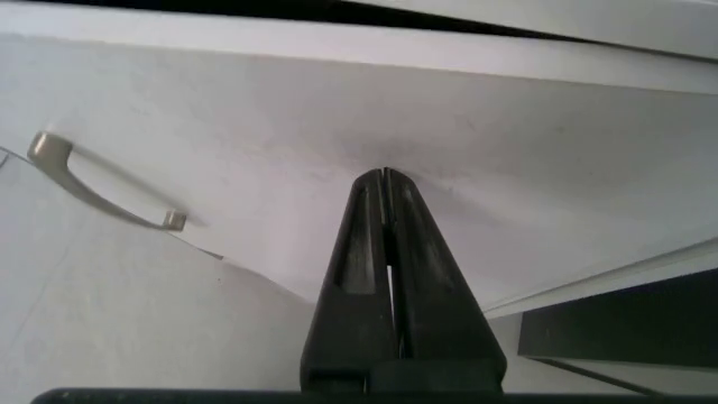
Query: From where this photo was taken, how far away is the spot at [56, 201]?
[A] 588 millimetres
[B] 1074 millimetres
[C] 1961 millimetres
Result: [B] 1074 millimetres
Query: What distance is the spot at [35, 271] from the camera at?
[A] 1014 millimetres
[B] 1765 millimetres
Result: [A] 1014 millimetres
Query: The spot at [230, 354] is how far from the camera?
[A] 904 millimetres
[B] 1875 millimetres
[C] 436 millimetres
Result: [A] 904 millimetres
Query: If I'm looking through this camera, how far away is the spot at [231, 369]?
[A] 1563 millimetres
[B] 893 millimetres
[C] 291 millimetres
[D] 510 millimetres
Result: [B] 893 millimetres
